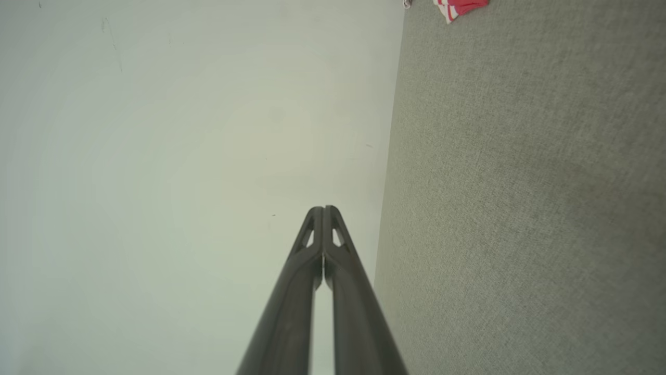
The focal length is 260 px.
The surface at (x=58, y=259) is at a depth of 605 mm.
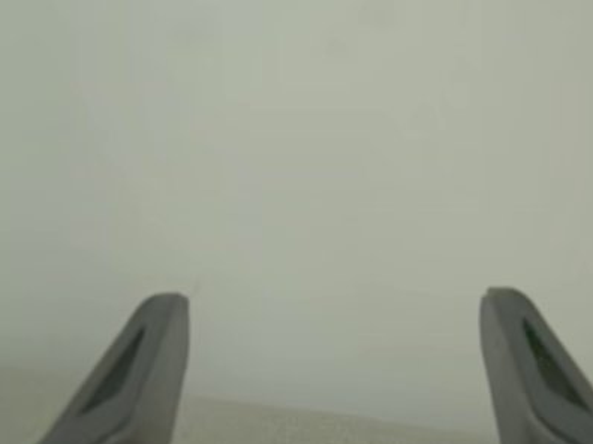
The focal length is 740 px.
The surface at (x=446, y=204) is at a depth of 504 mm.
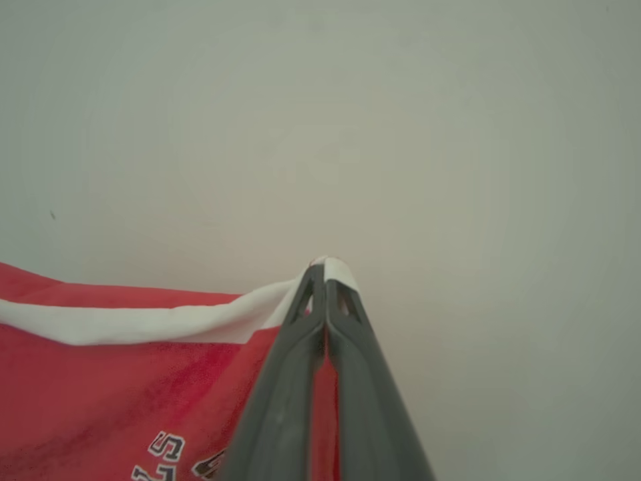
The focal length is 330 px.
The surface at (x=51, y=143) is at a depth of 296 mm.
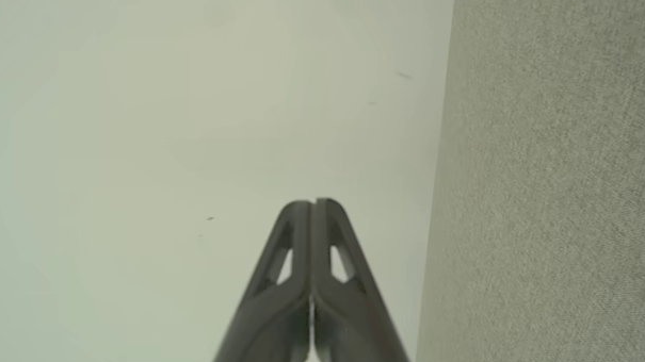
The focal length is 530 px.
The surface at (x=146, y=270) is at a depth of 644 mm.
